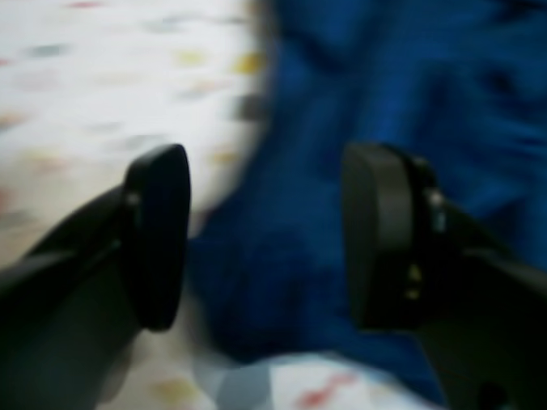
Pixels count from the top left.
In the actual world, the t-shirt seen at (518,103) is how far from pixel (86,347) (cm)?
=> approx. 21.4 centimetres
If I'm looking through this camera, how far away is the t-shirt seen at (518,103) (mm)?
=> approx. 210 millimetres
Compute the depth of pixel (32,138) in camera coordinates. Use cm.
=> approx. 18.4 centimetres
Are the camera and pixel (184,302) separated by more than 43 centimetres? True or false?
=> false
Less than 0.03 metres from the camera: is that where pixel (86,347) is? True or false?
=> false
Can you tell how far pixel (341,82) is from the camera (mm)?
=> approx. 204 millimetres
